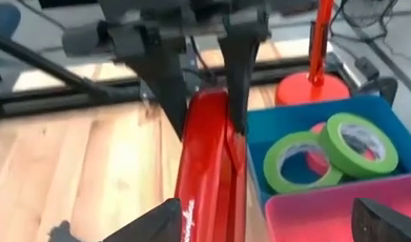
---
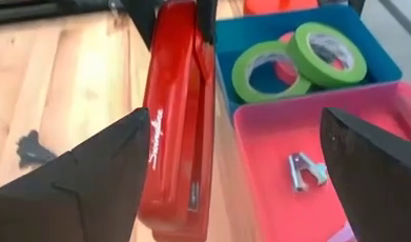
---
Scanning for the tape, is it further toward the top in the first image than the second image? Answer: no
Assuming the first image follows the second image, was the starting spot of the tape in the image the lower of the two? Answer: no
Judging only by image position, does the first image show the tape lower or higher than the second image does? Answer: lower
